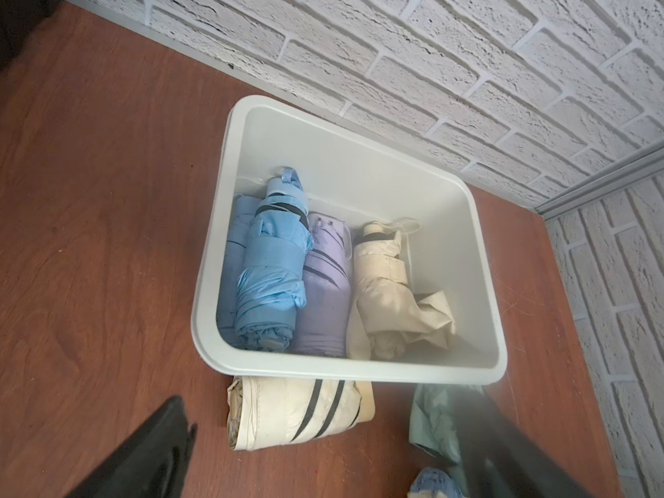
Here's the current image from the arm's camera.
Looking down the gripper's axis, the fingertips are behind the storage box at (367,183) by 300 millimeters.
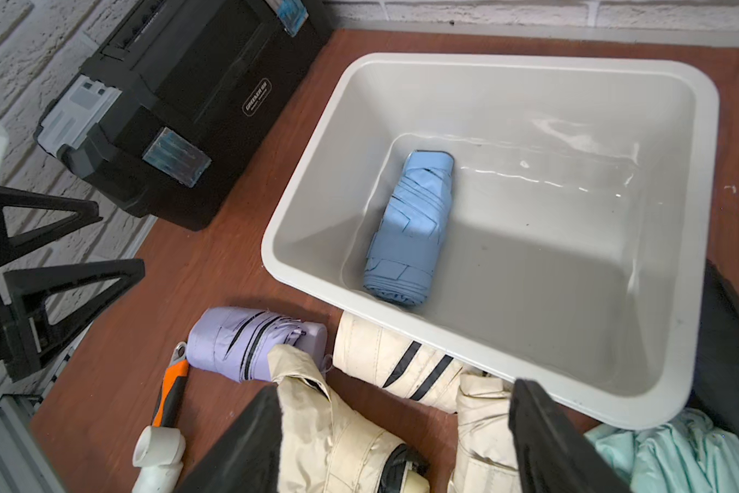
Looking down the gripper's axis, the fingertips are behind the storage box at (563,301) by 199 millimeters.
